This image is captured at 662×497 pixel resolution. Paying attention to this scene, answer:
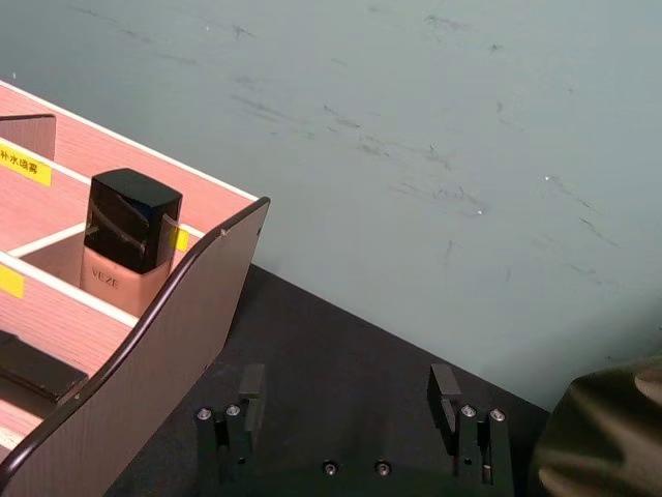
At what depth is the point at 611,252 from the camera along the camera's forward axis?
37.1 cm

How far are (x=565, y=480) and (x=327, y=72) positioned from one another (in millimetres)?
369

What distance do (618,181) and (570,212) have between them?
44mm

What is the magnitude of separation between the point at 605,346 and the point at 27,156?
50.7 centimetres

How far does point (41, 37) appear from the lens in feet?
1.50

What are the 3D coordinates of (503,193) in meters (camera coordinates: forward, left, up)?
(0.379, -0.163, 0.052)

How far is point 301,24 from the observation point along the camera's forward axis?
1.229 ft

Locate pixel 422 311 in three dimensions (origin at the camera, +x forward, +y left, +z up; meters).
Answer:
(0.445, -0.102, -0.068)

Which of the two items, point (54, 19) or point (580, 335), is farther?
point (54, 19)

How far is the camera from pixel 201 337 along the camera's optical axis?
0.26 metres

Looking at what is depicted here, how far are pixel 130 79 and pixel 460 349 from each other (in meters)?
0.47

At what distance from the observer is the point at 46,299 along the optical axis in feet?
0.61

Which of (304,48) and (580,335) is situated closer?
(304,48)

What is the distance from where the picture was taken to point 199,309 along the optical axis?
0.752 feet

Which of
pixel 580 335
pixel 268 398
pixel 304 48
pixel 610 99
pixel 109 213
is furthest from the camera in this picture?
pixel 580 335

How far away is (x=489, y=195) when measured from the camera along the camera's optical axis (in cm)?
38.3

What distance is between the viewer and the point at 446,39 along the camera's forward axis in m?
0.35

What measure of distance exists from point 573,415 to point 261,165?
352 millimetres

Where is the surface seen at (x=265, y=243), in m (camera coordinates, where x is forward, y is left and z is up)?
(0.470, 0.073, 0.006)

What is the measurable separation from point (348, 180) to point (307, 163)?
1.80 inches

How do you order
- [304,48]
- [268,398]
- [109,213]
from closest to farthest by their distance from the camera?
[109,213] < [268,398] < [304,48]

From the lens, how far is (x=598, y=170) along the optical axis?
35.1 cm

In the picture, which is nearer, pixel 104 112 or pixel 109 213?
pixel 109 213
